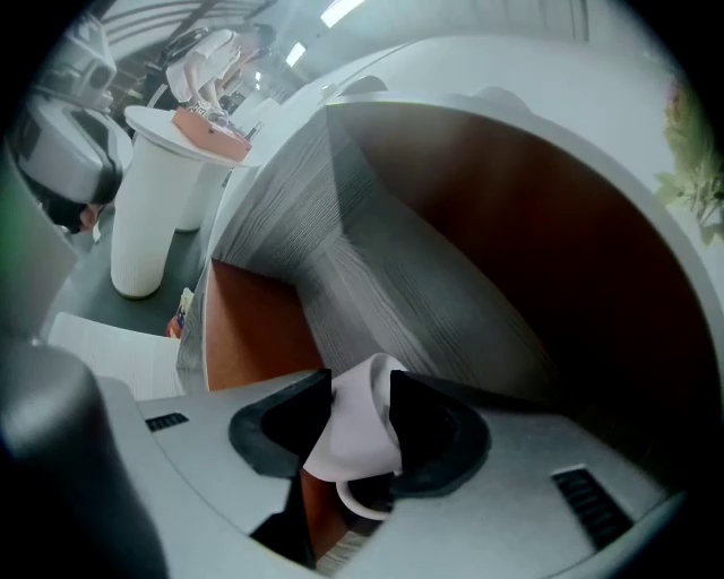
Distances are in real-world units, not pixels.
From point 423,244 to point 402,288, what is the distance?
53 mm

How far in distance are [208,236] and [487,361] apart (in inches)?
71.34

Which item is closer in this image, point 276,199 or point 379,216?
point 276,199

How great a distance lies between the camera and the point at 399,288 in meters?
0.176

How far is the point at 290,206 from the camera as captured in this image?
0.576ft

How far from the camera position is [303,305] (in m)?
0.247

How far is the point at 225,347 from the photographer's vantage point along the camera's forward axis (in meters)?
0.120

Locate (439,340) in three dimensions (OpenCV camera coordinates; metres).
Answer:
(0.071, 0.050, 0.144)

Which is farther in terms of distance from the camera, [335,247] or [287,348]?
[335,247]

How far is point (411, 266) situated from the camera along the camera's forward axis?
6.90 inches

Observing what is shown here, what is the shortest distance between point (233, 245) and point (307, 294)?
0.395ft

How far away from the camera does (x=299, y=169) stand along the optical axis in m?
0.149

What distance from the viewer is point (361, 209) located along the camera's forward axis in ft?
0.739

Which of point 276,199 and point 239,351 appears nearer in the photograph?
point 239,351

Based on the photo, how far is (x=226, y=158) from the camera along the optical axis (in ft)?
1.467

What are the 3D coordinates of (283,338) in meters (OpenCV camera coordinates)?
(-0.090, 0.061, 0.181)

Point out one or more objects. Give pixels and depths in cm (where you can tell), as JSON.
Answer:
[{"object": "shelf", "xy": [430, 284], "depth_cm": 16.1}, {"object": "cup", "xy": [353, 435]}]

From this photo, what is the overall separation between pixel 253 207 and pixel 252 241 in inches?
1.73
